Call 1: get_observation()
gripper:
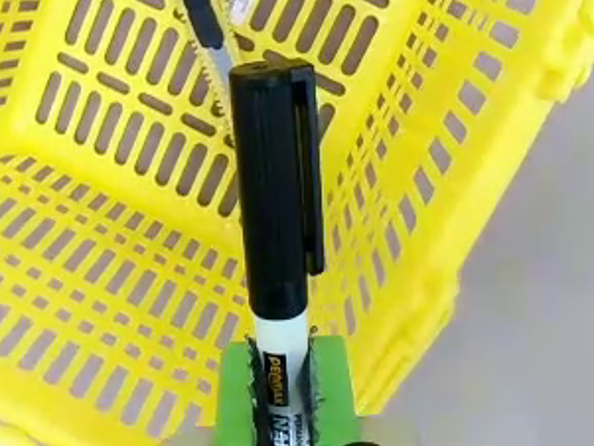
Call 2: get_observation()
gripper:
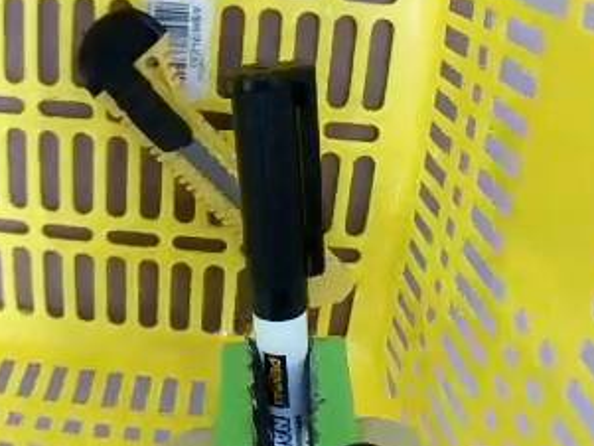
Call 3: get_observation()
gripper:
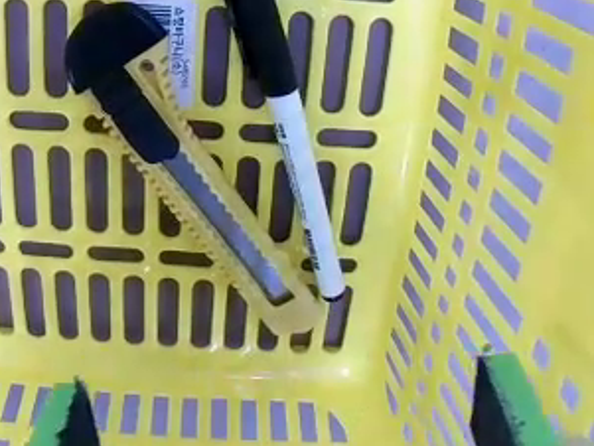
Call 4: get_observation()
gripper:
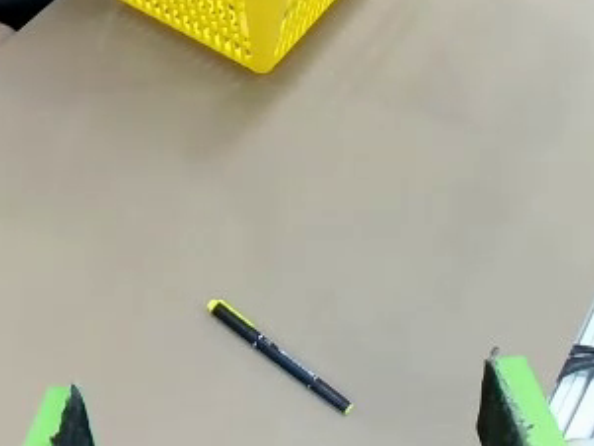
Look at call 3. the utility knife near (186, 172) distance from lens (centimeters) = 24
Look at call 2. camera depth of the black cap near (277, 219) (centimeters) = 13
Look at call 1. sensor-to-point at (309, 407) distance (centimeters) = 14
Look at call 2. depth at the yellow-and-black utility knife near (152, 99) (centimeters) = 24
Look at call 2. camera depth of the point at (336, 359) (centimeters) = 14
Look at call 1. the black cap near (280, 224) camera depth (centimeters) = 13
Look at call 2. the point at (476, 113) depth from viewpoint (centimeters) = 22
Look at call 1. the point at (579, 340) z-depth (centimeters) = 43
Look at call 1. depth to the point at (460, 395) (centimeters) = 45
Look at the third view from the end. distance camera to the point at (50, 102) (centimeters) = 26
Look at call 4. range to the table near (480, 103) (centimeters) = 66
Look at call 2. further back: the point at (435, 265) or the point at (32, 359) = point at (32, 359)
